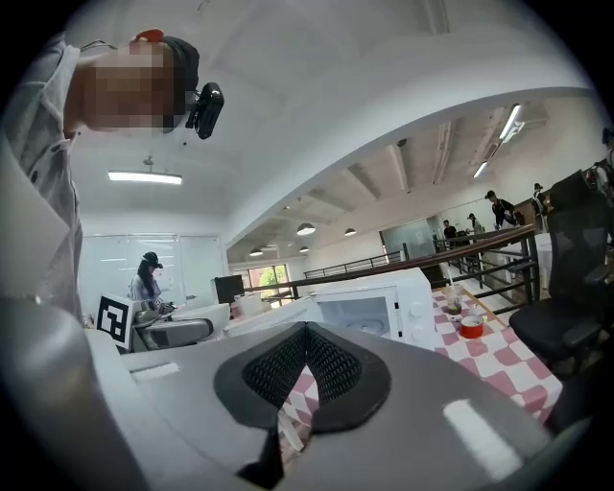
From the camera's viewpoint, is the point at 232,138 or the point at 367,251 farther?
the point at 367,251

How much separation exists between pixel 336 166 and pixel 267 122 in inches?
70.59

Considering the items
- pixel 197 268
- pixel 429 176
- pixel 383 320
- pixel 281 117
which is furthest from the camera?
pixel 429 176

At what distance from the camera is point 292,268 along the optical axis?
602.8 cm

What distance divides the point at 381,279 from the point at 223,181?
4077 mm

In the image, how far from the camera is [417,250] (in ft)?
16.605

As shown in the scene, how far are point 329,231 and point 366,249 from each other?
6.257ft

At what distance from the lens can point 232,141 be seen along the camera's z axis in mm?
2293

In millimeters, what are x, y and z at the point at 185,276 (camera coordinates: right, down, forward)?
(-2667, 651, 2589)

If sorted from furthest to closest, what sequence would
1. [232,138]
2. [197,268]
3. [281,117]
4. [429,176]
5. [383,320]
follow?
1. [429,176]
2. [197,268]
3. [232,138]
4. [281,117]
5. [383,320]

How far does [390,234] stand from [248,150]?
5933 millimetres

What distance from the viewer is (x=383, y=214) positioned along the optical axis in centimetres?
569.4

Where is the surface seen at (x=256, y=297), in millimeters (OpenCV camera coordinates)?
(-625, 624, 1670)

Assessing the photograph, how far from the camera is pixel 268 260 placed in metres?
5.983

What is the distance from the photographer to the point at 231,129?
2052mm

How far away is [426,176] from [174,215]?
810.4cm

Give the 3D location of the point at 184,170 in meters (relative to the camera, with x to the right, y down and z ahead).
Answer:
(-2.767, -1.731, 2.452)

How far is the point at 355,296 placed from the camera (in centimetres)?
51.0

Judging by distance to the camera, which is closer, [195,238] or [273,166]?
[273,166]

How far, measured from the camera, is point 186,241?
2769 millimetres

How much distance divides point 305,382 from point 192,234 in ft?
12.302

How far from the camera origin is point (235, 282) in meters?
1.966
